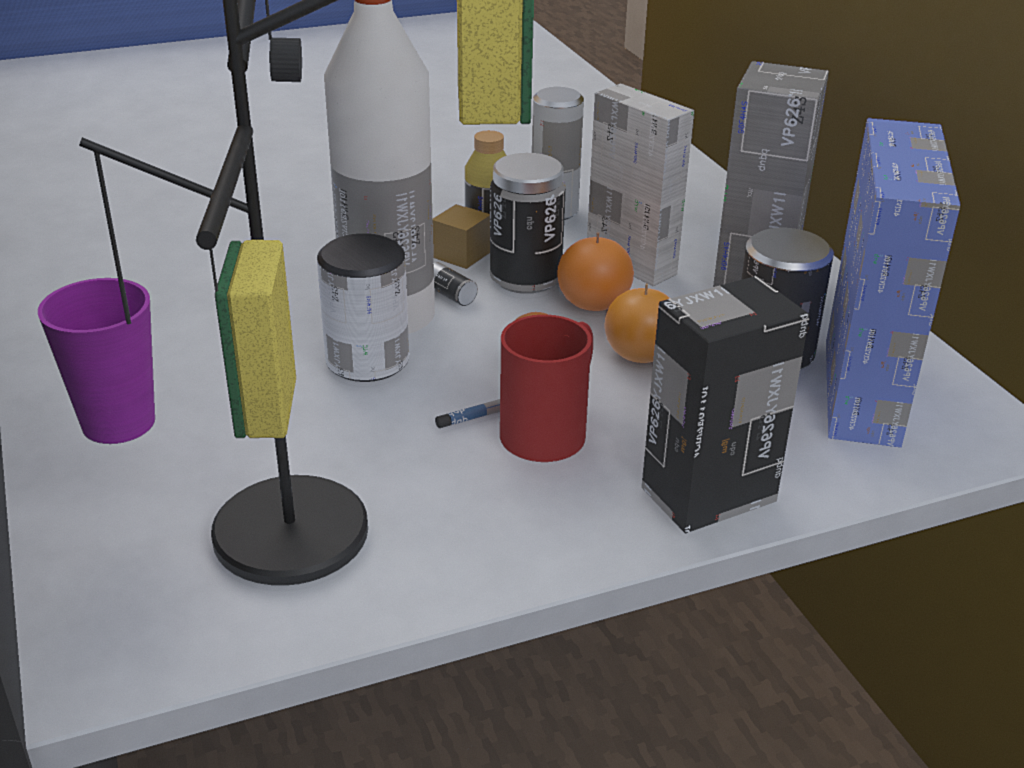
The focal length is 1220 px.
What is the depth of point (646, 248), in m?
1.19
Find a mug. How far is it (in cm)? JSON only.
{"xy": [544, 387], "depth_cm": 92.9}
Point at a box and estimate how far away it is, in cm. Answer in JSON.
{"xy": [721, 400], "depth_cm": 84.2}
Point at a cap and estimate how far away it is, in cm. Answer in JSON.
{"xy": [285, 59], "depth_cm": 85.1}
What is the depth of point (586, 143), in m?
1.50
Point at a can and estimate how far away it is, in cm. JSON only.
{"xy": [560, 136], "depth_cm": 126.3}
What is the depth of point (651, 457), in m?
0.92
